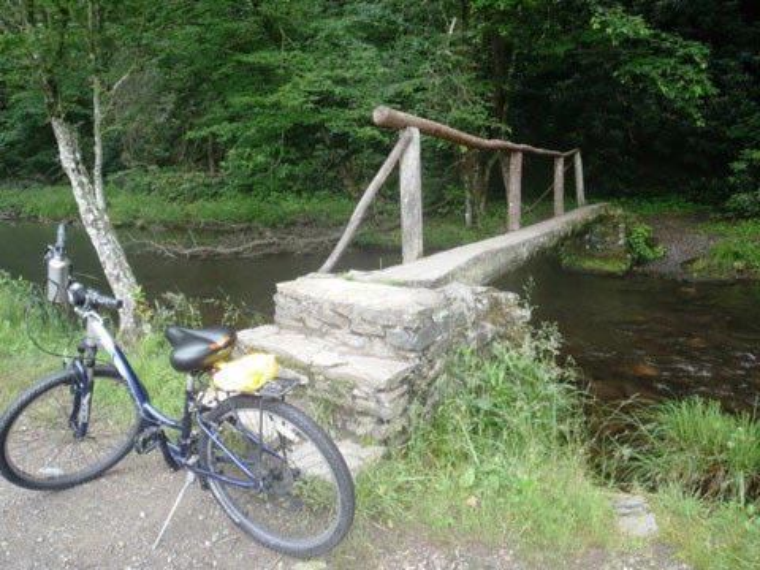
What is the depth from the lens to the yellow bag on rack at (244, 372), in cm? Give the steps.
Opposite edges: (211, 386), (278, 363)
Physical span parallel to the image plane ≈ 26.9 cm
Apparent span = √((278 − 211)² + (386 − 363)²) = 71 px
Focal length ≈ 600 px
Distance = focal length × physical span / apparent span = 600 × 26.9 / 71 = 227.3 cm
